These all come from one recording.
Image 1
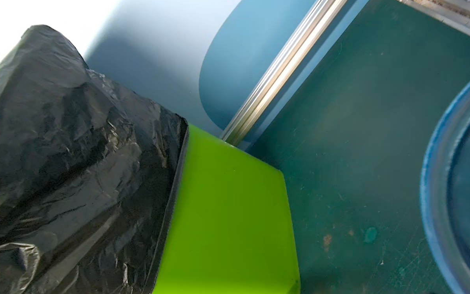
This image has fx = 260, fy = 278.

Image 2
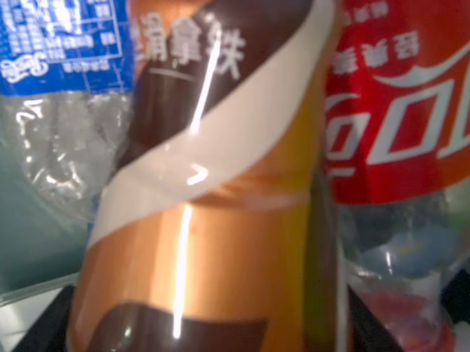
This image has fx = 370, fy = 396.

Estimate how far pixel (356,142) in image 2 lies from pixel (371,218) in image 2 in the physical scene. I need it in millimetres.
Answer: 20 millimetres
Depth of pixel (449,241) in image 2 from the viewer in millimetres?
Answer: 104 millimetres
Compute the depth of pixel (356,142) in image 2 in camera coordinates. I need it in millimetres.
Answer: 89 millimetres
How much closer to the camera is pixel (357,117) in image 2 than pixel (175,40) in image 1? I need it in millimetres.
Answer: 385 millimetres
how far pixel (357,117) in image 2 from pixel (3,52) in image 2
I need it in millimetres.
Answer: 87 millimetres
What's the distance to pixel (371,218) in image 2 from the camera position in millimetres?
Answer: 99 millimetres
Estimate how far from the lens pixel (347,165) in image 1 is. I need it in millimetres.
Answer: 375 millimetres
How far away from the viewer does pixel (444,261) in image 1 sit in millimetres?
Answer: 73 millimetres
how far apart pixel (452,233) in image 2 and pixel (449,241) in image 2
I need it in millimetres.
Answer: 2 millimetres
